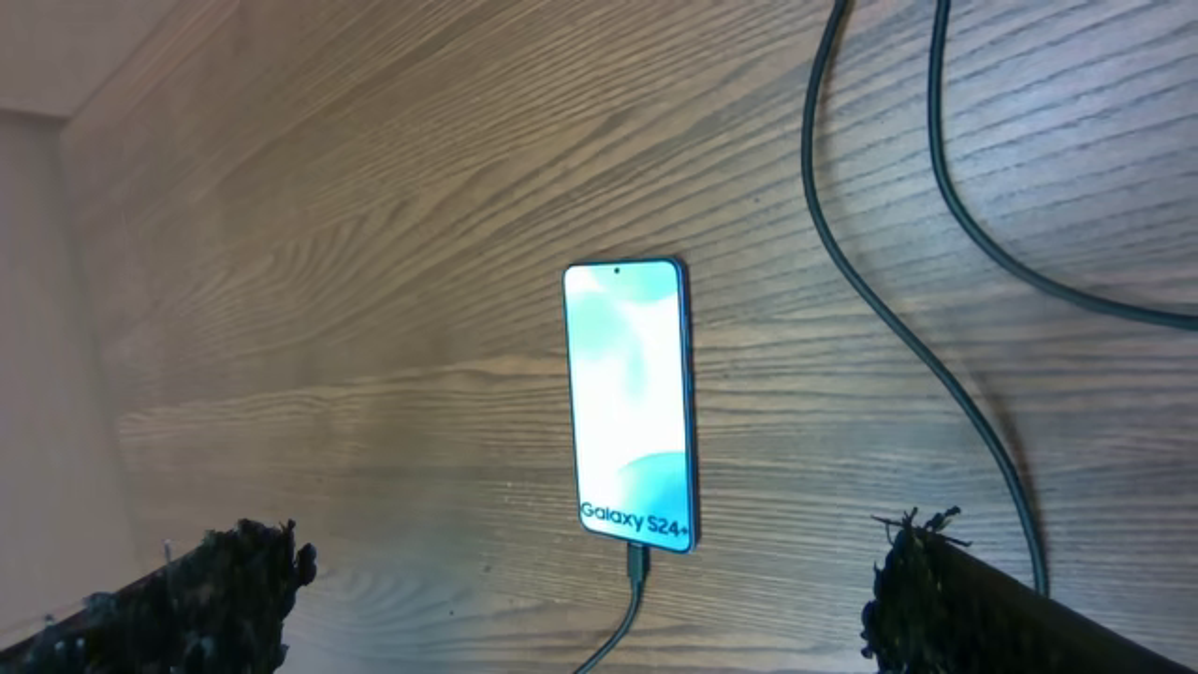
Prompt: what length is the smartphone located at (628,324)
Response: About 15.7cm

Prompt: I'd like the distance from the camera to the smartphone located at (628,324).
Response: About 32.7cm

